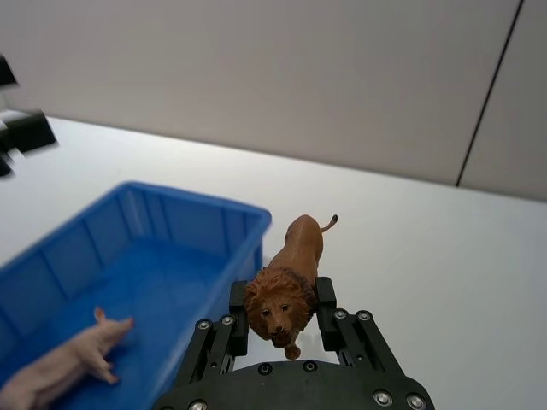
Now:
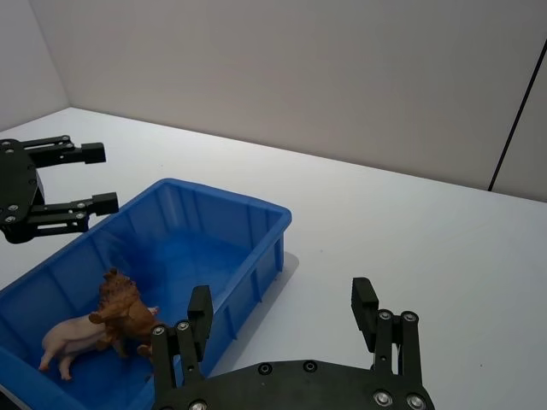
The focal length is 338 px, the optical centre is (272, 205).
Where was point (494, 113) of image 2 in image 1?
[460, 110]
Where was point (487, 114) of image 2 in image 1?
[454, 111]
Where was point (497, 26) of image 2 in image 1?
[462, 24]
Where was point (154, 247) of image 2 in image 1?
[116, 259]
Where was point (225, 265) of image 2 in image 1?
[199, 274]
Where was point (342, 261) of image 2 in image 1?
[323, 263]
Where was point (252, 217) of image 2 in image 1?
[228, 221]
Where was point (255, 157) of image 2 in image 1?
[221, 159]
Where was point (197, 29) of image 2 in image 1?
[154, 23]
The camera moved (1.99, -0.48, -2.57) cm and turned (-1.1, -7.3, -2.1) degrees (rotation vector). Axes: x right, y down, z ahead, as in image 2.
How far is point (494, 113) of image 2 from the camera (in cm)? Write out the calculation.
Match in image 1: (460, 110)
Lens distortion: small
Without the rotation = (460, 110) rotated by (1.1, 7.3, 2.1) degrees = (526, 103)
Disparity in x = 526 − 494 = 32 px
Pixels from centre = 526 − 272 = 254 px
Depth = (focal length × move right − pixels from centre × move ahead) / disparity = (338 × 1.99 − 254 × (-2.57)) / 32 = (672.62 − (-652.78)) / 32 = 1325.4 / 32 = 41.4 cm
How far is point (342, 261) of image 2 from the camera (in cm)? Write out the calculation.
Match in image 1: (323, 263)
Lens distortion: small
Without the rotation = (323, 263) rotated by (1.1, 7.3, 2.1) degrees = (366, 261)
Disparity in x = 366 − 342 = 24 px
Pixels from centre = 366 − 272 = 94 px
Depth = (focal length × move right − pixels from centre × move ahead) / disparity = (338 × 1.99 − 94 × (-2.57)) / 24 = (672.62 − (-241.58)) / 24 = 914.2 / 24 = 38.1 cm
